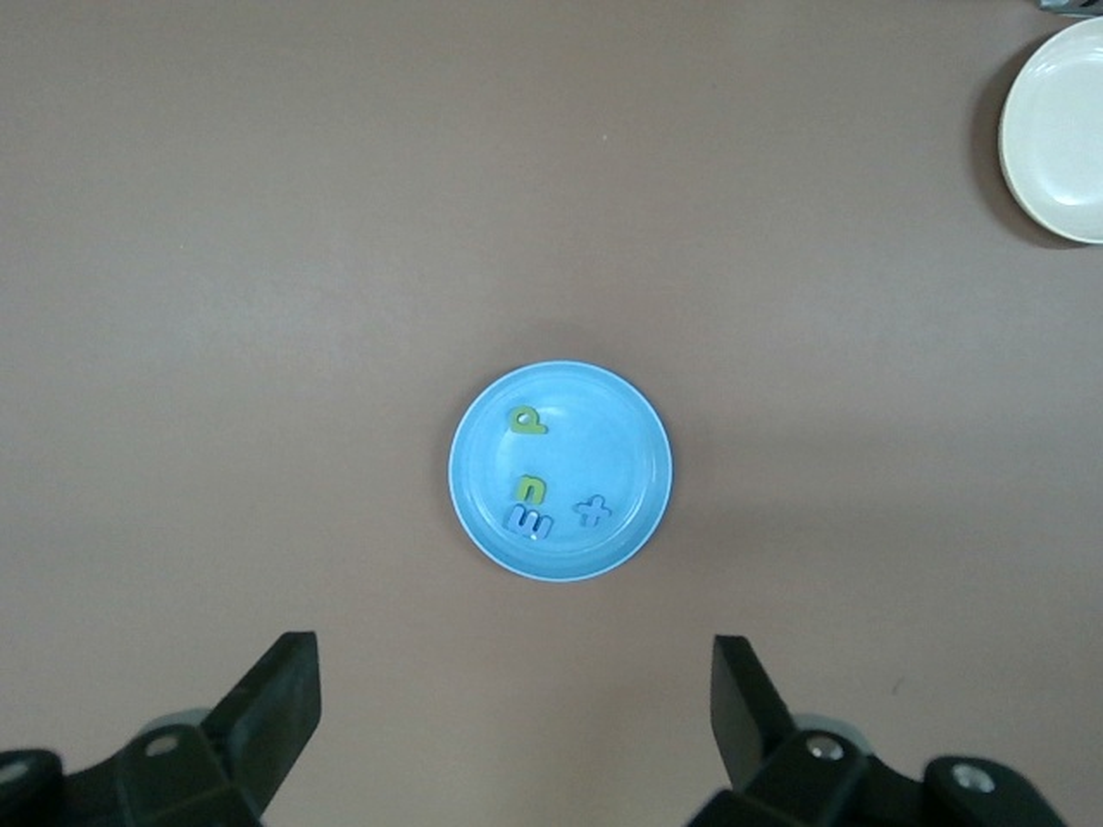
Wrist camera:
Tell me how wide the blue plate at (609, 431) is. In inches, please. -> 7.9 inches.
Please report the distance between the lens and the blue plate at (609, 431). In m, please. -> 0.617 meters.
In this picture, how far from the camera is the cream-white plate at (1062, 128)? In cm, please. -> 61.0 centimeters.
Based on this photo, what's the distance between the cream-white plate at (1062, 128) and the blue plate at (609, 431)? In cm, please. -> 50.2 centimeters.
